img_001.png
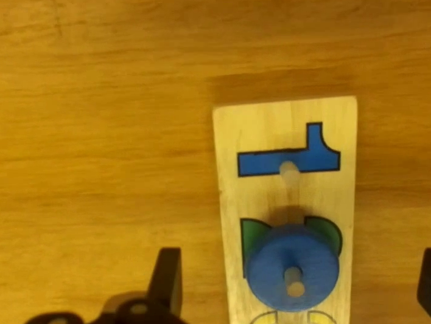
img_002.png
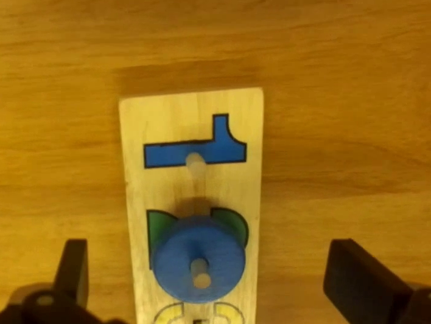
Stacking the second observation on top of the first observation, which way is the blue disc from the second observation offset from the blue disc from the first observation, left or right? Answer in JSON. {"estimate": "left"}
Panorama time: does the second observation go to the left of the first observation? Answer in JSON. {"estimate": "no"}
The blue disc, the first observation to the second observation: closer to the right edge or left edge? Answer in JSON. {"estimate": "left edge"}
